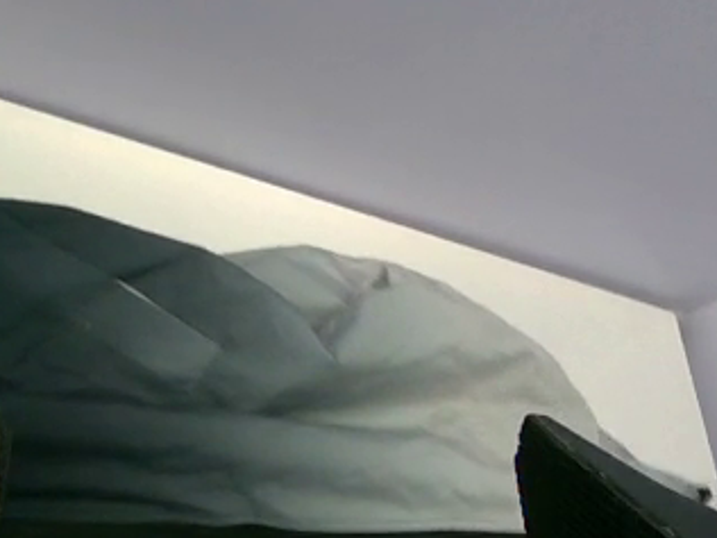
distance from the surface at [94, 135] to the surface at [523, 191] is roughly 0.358 meters
Looking through the camera, the surface at [516, 196] is about 0.777 meters away.
The distance between the lens and the surface at [382, 250] is 0.769 meters.
In this photo, of the surface at [543, 520] and the surface at [300, 387], the more distant one is the surface at [300, 387].
The depth of the surface at [523, 191] is 0.771 meters.
The photo places the surface at [695, 14] at a depth of 0.600 meters.
As far as I can tell, the surface at [94, 135] is 0.634 meters from the camera.
A straight line from the surface at [382, 250] to the surface at [516, 196] would be 0.124 meters long.
